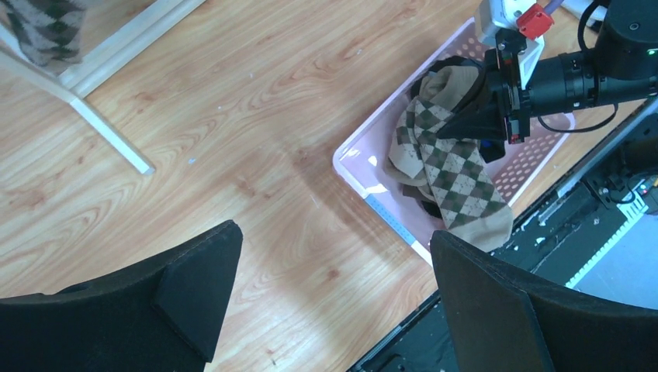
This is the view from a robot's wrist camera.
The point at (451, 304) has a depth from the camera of 120 millimetres.
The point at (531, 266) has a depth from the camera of 517 millimetres.
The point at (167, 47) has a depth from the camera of 459 millimetres.
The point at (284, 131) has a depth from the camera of 476 millimetres.
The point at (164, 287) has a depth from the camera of 85 millimetres.
